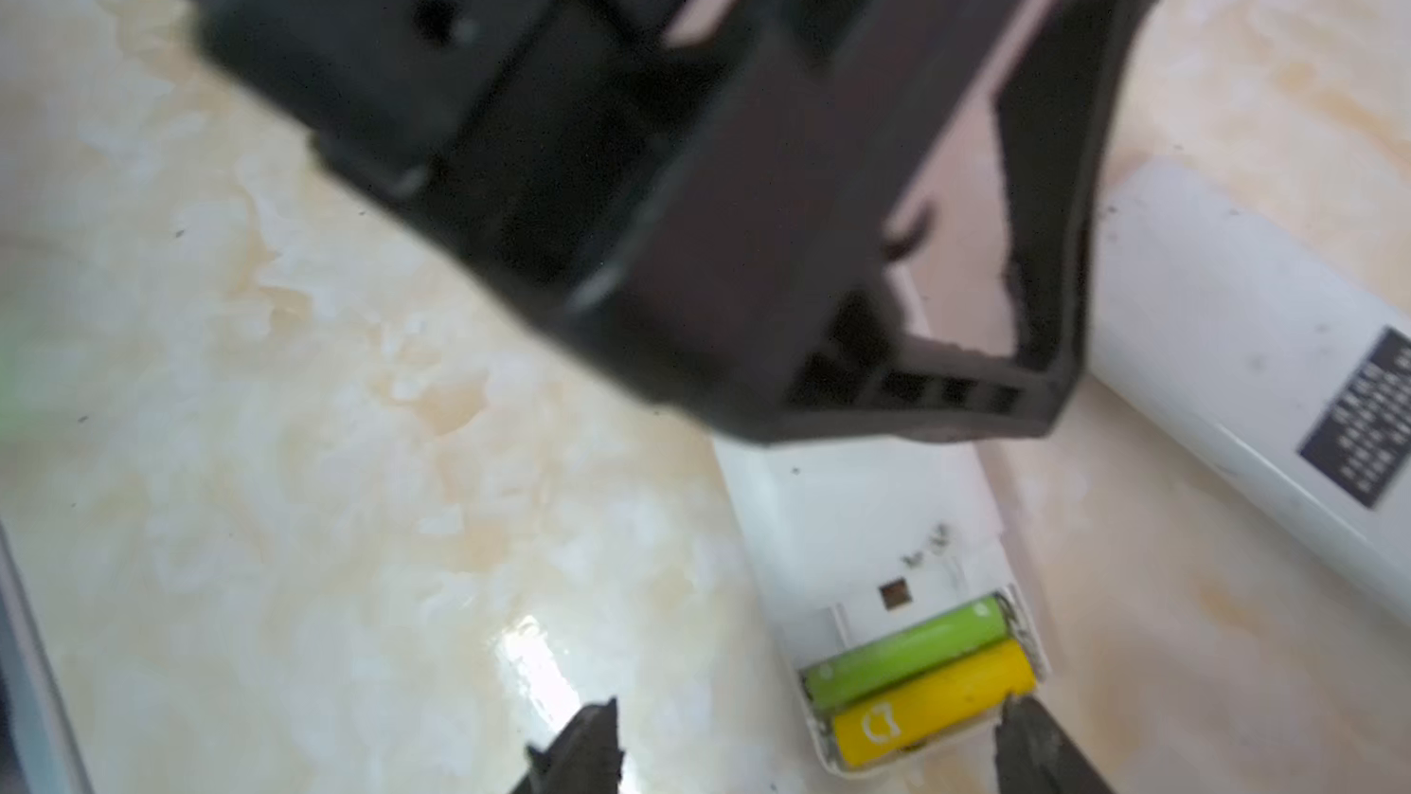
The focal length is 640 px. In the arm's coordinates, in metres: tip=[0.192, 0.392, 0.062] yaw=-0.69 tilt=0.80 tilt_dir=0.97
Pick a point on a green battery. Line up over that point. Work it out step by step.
Green battery: pixel (910, 652)
Going straight down, the gripper lands at: (810, 704)
Error right in the picture ~ 0.021 m
Error up in the picture ~ 0.009 m
Picture right, in the arm's axes = (cos(yaw), sin(yaw)) = (cos(-0.69), sin(-0.69)) = (0.771, -0.637)
Picture up, in the arm's axes = (-sin(yaw), cos(yaw)) = (0.637, 0.771)
Move = error right * picture right + error up * picture up = 0.021 * (0.771, -0.637) + 0.009 * (0.637, 0.771) = (0.022, -0.006) m
Goal = tip + move = (0.192, 0.392) + (0.022, -0.006) = (0.214, 0.386) m
Length of the move = sqrt(0.022**2 + (-0.006)**2) = 0.023 m
Already lined up (within 0.02 m)? 0.023 >= 0.02, so no
